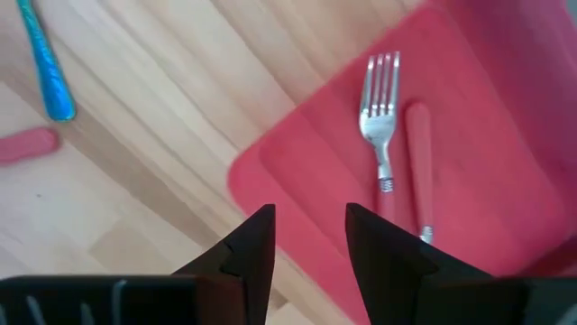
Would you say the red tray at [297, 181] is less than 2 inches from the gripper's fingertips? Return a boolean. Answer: false
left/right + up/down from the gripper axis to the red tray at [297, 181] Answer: 0.1 inches to the left, then 1.4 inches down
